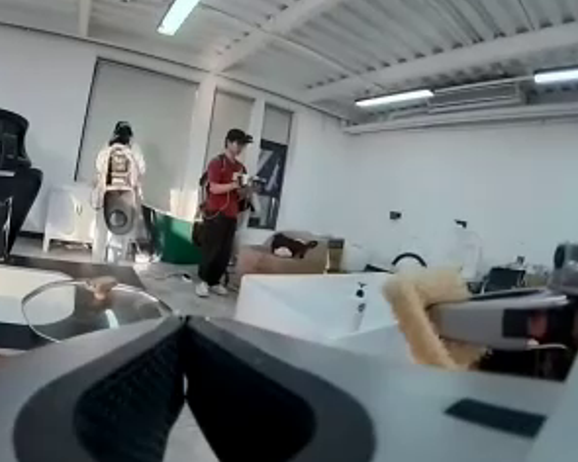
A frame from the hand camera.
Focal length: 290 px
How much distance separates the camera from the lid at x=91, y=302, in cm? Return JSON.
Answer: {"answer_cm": 53.2}
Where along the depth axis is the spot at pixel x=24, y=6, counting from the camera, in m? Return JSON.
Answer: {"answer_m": 1.802}
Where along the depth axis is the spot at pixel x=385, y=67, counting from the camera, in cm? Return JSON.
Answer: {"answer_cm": 364.0}
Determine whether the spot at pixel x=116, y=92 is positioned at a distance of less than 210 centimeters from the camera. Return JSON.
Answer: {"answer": false}
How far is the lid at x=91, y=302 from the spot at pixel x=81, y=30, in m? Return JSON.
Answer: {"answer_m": 3.573}
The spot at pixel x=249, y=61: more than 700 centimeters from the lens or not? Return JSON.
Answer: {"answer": false}
